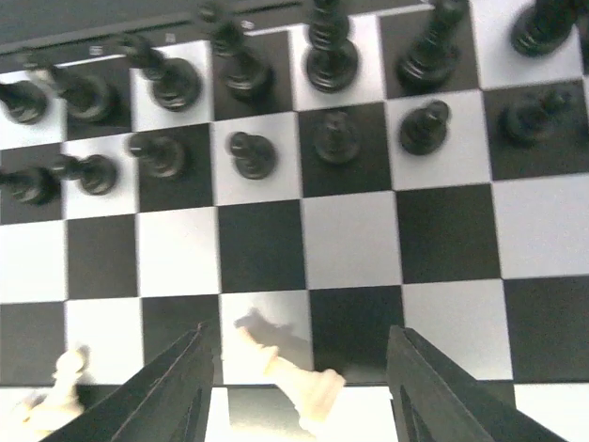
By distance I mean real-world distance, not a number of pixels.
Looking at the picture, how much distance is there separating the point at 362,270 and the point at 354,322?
0.018 m

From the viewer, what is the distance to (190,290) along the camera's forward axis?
0.437 feet

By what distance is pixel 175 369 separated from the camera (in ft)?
0.225

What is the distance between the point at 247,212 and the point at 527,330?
100 millimetres

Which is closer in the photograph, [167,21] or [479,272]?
[479,272]

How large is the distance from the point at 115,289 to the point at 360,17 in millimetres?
135

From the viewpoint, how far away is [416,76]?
0.121m

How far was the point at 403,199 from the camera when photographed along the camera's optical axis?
0.124 m

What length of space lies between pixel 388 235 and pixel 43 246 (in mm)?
133

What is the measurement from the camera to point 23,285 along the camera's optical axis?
14.4 centimetres

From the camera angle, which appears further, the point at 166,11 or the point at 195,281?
the point at 166,11

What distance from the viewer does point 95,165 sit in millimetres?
134

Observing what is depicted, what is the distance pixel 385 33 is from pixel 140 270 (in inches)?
4.86

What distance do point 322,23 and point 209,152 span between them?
0.062 metres

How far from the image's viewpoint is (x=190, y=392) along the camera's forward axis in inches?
3.05

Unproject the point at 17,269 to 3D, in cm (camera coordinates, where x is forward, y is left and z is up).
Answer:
(14.5, 11.2, -2.0)

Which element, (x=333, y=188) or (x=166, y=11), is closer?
(x=333, y=188)

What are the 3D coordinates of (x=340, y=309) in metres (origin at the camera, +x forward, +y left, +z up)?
(0.125, -0.016, -0.030)

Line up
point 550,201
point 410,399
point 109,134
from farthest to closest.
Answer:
point 109,134, point 550,201, point 410,399

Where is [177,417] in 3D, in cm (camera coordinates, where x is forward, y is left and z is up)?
(7.0, 2.3, -3.8)

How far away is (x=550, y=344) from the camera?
11.5cm

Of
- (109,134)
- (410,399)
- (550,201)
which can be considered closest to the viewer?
(410,399)

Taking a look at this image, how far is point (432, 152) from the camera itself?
123 millimetres
